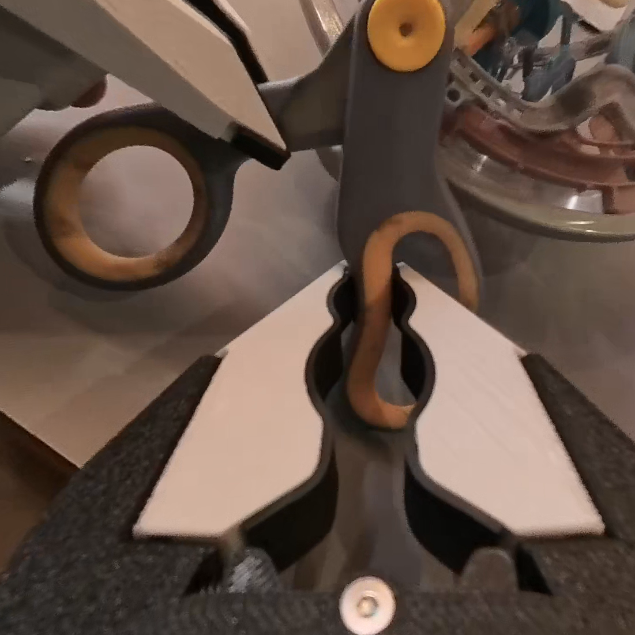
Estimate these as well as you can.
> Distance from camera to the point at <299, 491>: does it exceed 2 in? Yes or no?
Yes.
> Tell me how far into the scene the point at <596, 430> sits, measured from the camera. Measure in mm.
73 mm from the camera.
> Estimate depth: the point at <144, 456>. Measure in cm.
That's 7.9 cm.
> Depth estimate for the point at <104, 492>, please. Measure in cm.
About 7.4 cm.
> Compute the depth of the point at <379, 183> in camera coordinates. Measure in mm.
Somewhere near 109 mm.
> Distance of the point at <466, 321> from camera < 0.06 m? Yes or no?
No.
